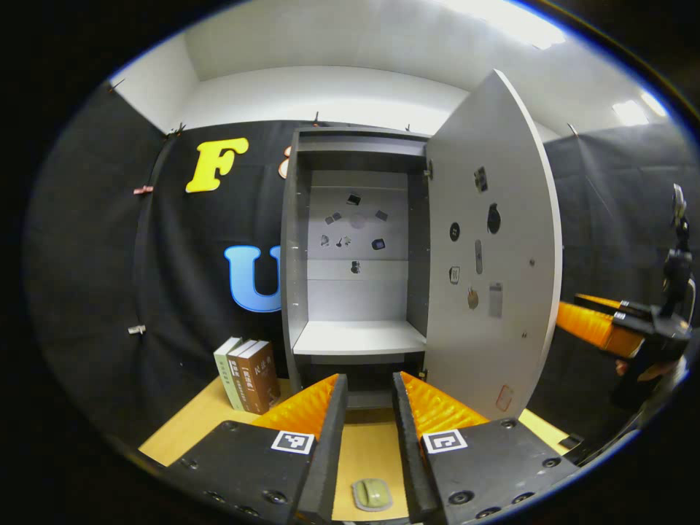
Report the depth value at pixel (477, 297).
a) 33 cm
b) 15 cm
a)
Estimate how far pixel (426, 105) lies from pixel (466, 232) in the physical scene.
a) 233 cm
b) 136 cm
b)
How far off is pixel (399, 211) from whoever took this picture?
a) 138 cm
b) 29 cm
c) 82 cm
d) 49 cm
c)
Depth check: which is nearer the camera, pixel (466, 232) or pixel (222, 322)?
a) pixel (466, 232)
b) pixel (222, 322)
a)
Estimate the distance between the camera and pixel (426, 105).
a) 112 cm
b) 55 cm
a)
Distance from pixel (442, 345) to pixel (469, 335)?
a) 12 cm
b) 6 cm
a)
Find the real distance, not the image one, between pixel (222, 322) and pixel (477, 297).
a) 505 cm
b) 168 cm
c) 291 cm
d) 97 cm
d)
